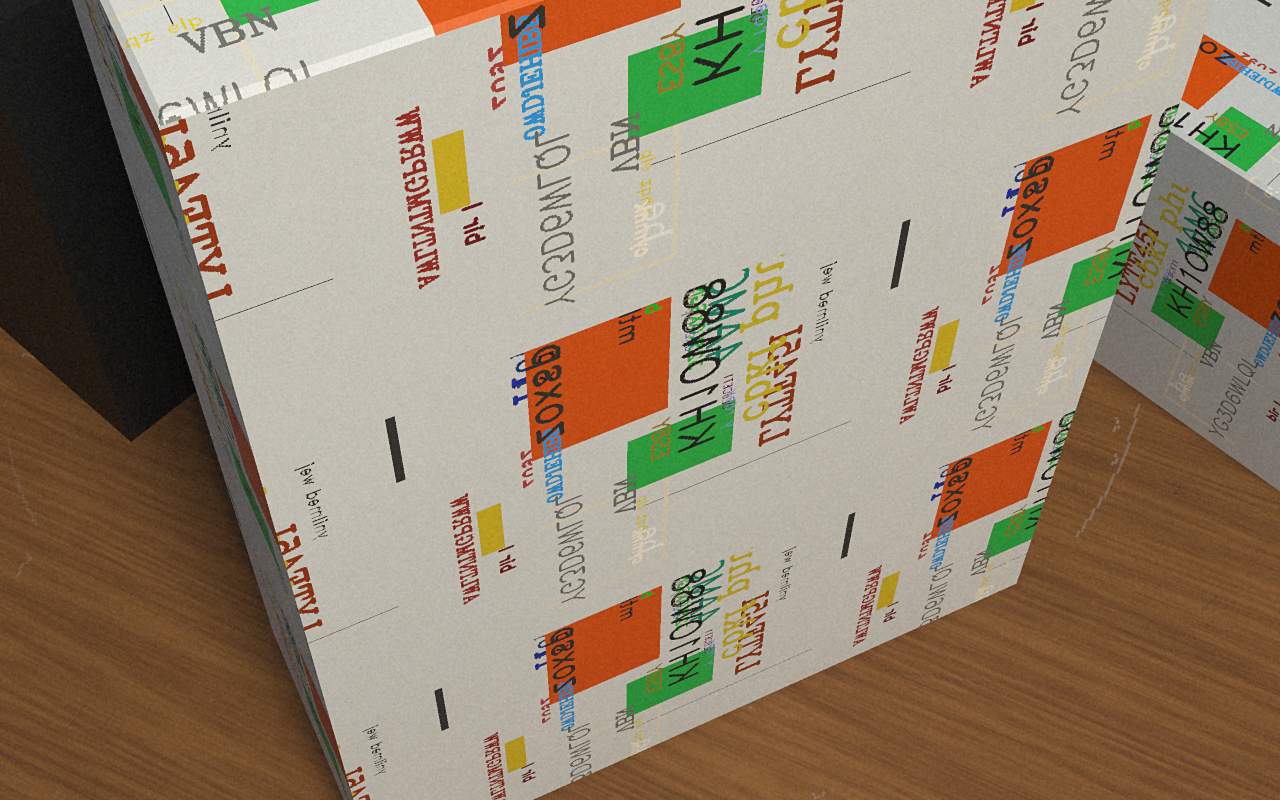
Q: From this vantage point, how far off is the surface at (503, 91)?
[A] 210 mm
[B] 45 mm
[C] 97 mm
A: [A]
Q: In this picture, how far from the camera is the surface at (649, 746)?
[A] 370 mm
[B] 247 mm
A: [A]
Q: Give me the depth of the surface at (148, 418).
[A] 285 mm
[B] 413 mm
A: [B]
